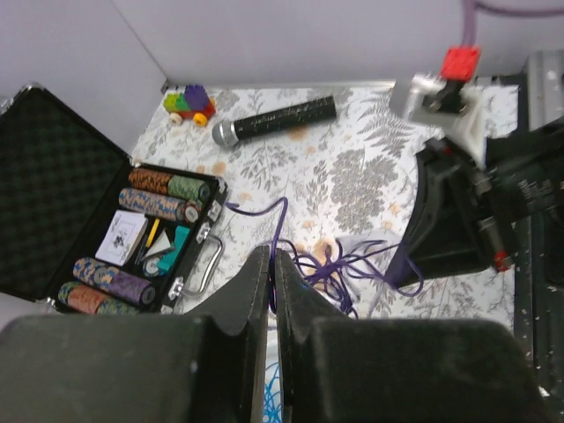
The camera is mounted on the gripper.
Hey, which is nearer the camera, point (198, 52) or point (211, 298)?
point (211, 298)
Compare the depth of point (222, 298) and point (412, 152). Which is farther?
point (412, 152)
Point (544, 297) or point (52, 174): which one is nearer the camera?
point (544, 297)
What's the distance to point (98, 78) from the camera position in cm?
approximately 67.2 centimeters
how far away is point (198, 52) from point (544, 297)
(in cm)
approximately 73.5 centimeters
